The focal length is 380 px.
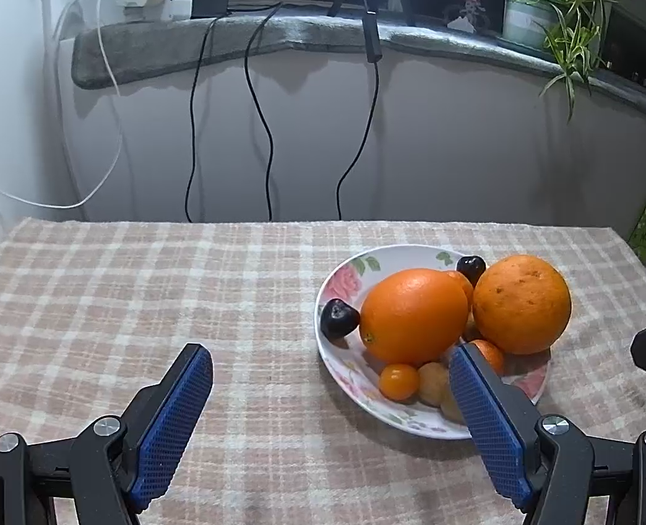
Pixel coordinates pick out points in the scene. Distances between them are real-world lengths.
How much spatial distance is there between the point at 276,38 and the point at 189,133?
18.3 centimetres

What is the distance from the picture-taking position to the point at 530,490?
0.06 metres

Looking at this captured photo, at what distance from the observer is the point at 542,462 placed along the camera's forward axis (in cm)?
6.4

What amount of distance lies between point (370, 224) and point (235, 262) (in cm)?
15.1

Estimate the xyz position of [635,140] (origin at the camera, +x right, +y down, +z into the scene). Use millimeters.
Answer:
(638, -242, 550)

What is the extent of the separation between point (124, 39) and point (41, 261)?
30.1cm

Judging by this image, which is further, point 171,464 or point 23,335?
point 23,335

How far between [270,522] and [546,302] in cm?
21.1

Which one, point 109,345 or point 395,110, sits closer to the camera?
point 109,345

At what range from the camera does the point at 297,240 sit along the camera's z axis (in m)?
0.37

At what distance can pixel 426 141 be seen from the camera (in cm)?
53.9

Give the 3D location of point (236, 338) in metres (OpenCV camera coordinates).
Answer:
(-0.064, 0.057, 0.275)

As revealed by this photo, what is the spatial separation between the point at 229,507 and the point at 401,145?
510 mm

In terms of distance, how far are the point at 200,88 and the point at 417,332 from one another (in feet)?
1.39

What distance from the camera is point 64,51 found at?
1.235ft

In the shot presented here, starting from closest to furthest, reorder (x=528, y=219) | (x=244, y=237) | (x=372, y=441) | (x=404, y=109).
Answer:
(x=372, y=441) → (x=244, y=237) → (x=404, y=109) → (x=528, y=219)

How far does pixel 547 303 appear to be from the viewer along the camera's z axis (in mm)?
211

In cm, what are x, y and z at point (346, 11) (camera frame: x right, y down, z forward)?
(3.3, -37.7, 48.2)

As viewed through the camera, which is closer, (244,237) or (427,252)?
(427,252)

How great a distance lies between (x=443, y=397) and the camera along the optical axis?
22.1cm

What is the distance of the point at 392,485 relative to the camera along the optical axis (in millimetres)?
194

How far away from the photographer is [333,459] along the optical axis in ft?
0.68

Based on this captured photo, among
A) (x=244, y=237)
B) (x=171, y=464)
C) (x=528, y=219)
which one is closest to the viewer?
(x=171, y=464)
